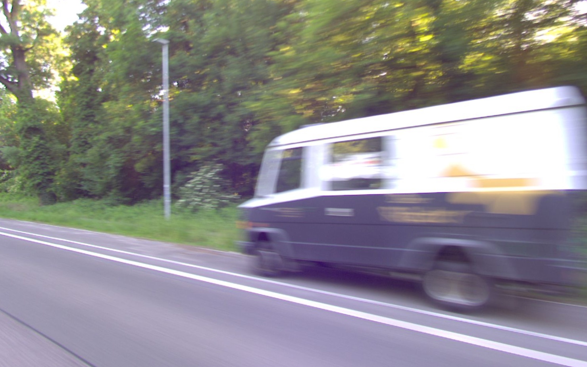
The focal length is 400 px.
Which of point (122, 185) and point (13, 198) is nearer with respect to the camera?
point (122, 185)

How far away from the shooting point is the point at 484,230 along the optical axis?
5016mm

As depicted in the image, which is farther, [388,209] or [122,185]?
[122,185]

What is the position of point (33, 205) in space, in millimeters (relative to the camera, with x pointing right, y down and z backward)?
(-22247, 1805, -32216)

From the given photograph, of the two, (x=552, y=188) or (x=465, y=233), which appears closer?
(x=552, y=188)

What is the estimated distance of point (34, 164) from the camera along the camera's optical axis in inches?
1142

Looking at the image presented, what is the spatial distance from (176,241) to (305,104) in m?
7.10

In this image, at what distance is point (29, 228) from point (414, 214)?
16905 mm

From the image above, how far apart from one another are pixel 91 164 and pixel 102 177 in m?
1.13

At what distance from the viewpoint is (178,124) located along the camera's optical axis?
2139 cm

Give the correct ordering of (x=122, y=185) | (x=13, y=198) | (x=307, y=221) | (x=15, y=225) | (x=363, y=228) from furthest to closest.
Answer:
(x=13, y=198), (x=122, y=185), (x=15, y=225), (x=307, y=221), (x=363, y=228)

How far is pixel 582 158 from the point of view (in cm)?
460

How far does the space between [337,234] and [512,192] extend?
7.91 ft

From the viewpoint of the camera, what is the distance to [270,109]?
1508cm

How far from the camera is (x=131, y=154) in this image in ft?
74.3

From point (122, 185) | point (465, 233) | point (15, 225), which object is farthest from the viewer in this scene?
point (122, 185)

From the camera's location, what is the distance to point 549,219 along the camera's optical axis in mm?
4717

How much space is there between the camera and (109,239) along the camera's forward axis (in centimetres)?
1244

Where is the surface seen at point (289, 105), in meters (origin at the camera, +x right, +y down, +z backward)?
(-0.16, -2.70, -14.17)

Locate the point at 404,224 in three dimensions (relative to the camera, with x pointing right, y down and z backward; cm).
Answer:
(151, 54, -559)

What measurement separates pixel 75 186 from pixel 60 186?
3.41ft

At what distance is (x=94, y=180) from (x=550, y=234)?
2695 centimetres

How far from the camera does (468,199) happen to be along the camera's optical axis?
5136 millimetres
